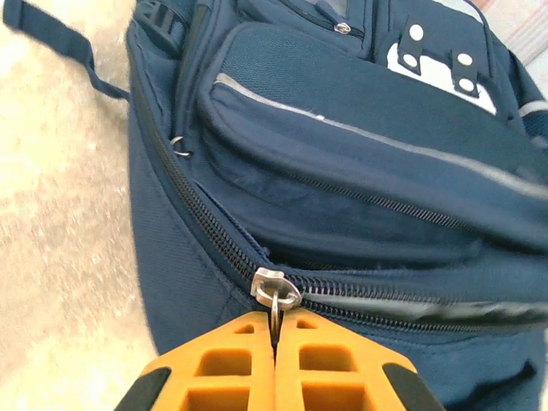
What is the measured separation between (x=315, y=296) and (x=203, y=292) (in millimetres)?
42

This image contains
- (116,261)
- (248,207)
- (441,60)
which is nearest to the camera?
(248,207)

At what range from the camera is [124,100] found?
0.259 m

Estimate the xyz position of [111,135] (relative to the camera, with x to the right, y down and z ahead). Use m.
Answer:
(-0.116, -0.049, 0.243)

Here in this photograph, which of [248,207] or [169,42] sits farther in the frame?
[169,42]

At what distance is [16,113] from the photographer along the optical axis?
229mm

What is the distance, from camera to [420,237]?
171 mm

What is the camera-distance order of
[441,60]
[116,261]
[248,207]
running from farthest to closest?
1. [441,60]
2. [116,261]
3. [248,207]

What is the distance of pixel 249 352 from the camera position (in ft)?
0.230

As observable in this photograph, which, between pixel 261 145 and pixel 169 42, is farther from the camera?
pixel 169 42

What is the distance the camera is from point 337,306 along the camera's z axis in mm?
101

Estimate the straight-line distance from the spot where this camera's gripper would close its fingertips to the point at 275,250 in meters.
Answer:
0.058

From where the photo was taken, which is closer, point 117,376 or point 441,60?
point 117,376

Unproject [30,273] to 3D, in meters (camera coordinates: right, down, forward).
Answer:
(-0.138, 0.040, 0.190)

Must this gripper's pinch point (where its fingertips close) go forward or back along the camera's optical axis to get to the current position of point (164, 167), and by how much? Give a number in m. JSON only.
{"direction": "forward", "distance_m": 0.036}

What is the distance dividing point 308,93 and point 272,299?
5.71 inches

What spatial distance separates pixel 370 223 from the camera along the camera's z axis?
166 mm

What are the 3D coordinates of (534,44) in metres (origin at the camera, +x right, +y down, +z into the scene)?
(0.391, -0.236, 0.490)

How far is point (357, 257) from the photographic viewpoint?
0.523 feet

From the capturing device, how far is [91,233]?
8.22 inches

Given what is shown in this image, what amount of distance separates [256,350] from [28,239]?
0.625 feet

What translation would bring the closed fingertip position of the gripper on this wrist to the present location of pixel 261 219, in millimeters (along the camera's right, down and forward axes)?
(-5, -27, 58)

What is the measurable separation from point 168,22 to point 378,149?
0.536 feet

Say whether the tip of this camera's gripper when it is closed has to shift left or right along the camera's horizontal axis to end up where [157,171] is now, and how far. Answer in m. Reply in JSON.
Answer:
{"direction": "left", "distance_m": 0.046}

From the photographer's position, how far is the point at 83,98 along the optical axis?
250mm

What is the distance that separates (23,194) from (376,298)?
21.7 cm

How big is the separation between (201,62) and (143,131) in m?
0.076
